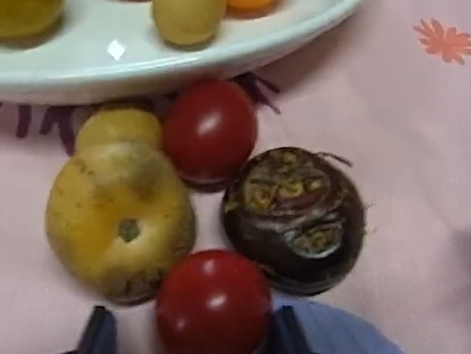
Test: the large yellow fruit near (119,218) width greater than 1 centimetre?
Yes.

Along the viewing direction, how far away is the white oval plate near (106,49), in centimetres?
18.0 centimetres.

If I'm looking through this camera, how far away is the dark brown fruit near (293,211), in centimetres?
12.5 centimetres.

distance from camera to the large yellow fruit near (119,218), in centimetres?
11.4 centimetres.

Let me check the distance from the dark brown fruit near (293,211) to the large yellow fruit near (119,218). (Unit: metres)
0.045 metres.

